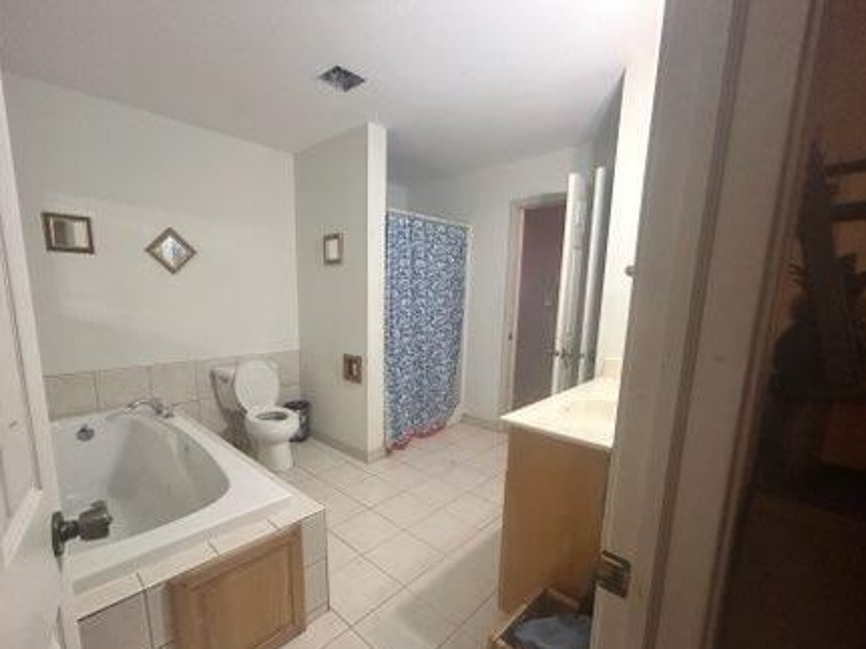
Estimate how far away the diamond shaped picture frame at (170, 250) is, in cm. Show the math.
Endpoints: (156, 237), (186, 264)
Real size ≈ 25.3 cm
Apparent size = sqrt((186 - 156)^2 + (264 - 237)^2) = 40 px
Focal length ≈ 410 px
Depth = focal length * real size / apparent size = 410 * 25.3 / 40 = 259.3 cm
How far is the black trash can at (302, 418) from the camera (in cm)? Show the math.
Endpoints: (295, 399), (305, 440)
Real size ≈ 33.1 cm
Apparent size = sqrt((305 - 295)^2 + (440 - 399)^2) = 42 px
Depth = focal length * real size / apparent size = 410 * 33.1 / 42 = 323.1 cm
